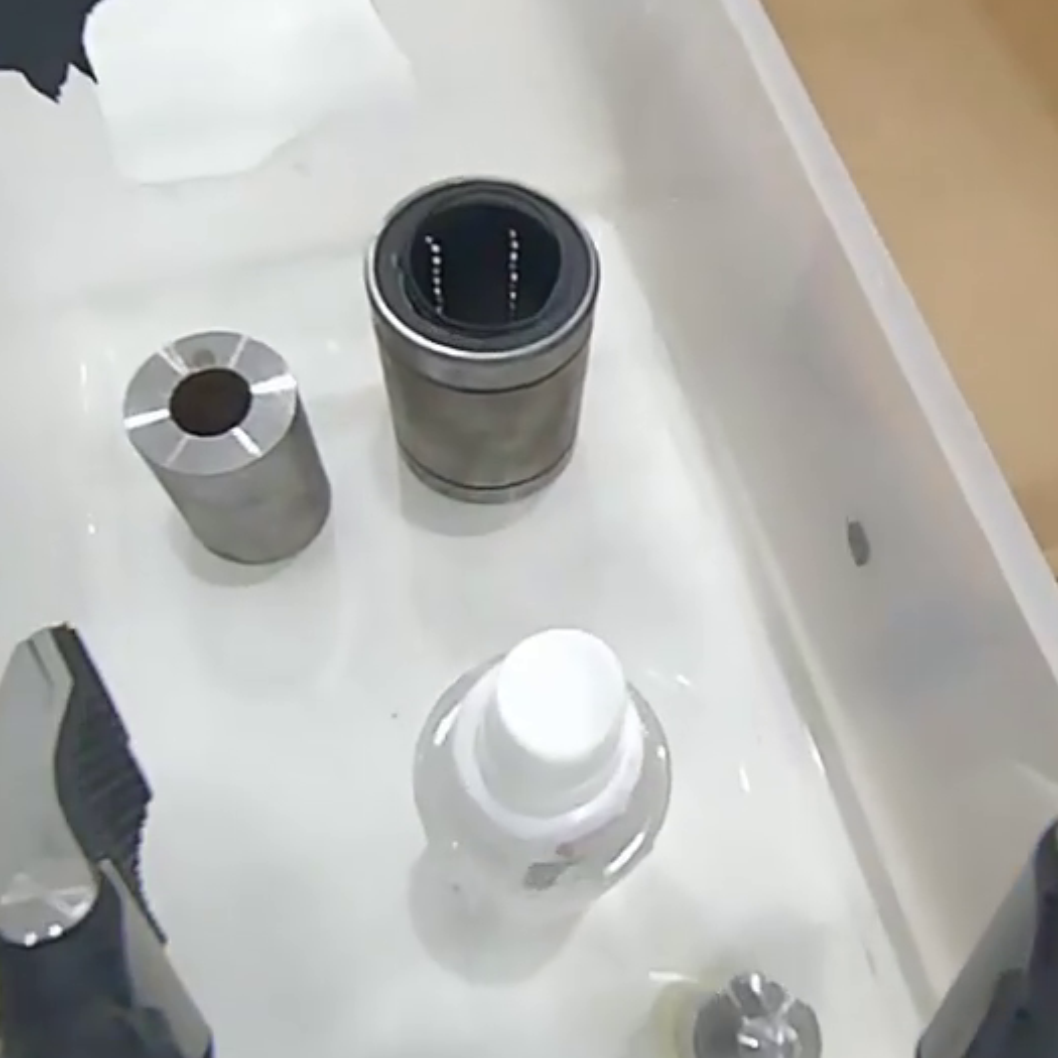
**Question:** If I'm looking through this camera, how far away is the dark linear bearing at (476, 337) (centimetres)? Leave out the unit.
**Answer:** 20.5

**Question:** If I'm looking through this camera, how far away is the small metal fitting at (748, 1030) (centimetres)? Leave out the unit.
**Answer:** 21.9

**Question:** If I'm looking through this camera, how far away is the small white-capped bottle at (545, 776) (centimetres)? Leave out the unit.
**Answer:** 11.3

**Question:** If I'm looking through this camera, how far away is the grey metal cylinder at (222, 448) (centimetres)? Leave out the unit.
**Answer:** 21.2

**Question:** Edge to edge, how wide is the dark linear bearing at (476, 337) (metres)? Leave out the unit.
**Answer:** 0.046

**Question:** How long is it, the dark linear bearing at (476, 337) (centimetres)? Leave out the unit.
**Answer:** 8.0

